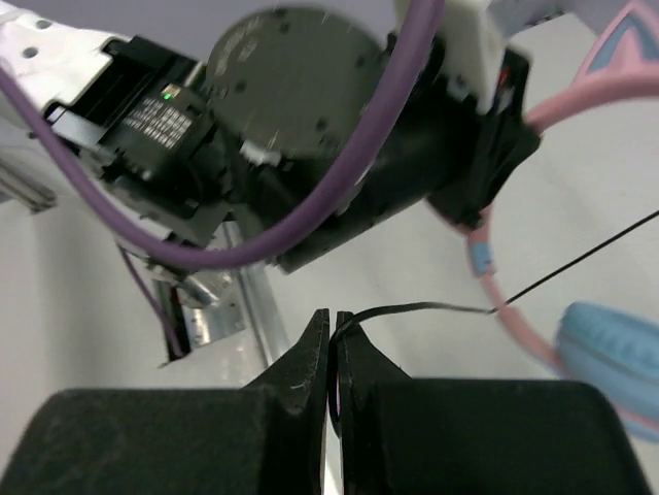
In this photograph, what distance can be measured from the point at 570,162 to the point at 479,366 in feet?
1.154

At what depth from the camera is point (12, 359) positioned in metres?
0.599

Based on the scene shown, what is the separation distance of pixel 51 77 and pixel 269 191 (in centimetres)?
14.1

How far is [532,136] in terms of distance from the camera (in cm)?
26.6

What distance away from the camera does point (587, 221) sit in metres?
0.577

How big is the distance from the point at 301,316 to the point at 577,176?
0.464 metres

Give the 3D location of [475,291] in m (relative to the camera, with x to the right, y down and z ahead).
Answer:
(0.193, 0.056, 0.556)

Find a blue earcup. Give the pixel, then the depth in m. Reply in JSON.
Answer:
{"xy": [613, 361], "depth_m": 0.229}

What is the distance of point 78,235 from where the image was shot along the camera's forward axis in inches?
26.62

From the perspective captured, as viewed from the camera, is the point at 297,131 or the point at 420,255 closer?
the point at 297,131

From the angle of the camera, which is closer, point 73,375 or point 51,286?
point 73,375

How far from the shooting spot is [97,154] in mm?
181

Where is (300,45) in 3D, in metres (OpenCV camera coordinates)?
(-0.011, -0.064, 0.126)

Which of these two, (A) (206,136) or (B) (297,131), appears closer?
(B) (297,131)

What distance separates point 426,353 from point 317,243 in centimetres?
39.4

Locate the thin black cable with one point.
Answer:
(412,307)

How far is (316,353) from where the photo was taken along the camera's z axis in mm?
97

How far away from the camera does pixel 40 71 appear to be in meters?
0.196

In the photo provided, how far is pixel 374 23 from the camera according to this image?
67.3cm
